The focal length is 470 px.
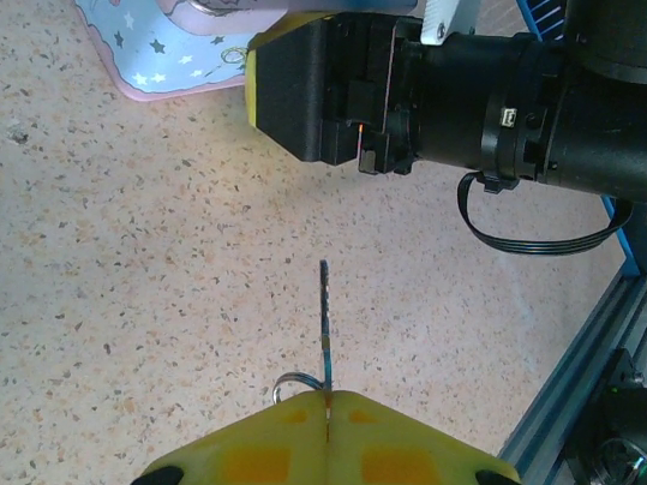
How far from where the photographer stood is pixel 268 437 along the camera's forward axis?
0.072 m

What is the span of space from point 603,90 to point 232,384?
0.625 ft

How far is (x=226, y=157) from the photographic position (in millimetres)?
252

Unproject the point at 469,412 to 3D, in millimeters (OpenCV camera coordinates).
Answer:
(103, 119, 326)

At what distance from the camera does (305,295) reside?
26.1 centimetres

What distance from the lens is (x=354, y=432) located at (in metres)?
0.073

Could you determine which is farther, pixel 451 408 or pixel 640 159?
pixel 451 408

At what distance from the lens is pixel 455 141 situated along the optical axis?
7.43 inches

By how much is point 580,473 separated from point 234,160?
38.3cm

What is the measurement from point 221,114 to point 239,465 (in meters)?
0.220

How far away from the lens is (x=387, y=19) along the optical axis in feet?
0.580

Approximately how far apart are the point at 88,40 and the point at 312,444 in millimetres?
224

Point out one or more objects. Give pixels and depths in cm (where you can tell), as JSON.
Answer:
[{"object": "tin", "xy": [166, 31], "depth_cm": 18.2}, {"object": "key", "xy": [324, 319]}, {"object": "blue frame rail", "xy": [586, 367], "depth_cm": 46.6}]

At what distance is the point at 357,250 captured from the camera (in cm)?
29.8

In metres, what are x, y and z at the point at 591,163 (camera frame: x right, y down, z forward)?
(0.094, -0.028, 0.163)

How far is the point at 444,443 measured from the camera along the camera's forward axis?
0.230ft

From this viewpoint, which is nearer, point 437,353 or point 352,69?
point 352,69

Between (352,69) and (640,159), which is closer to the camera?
(640,159)
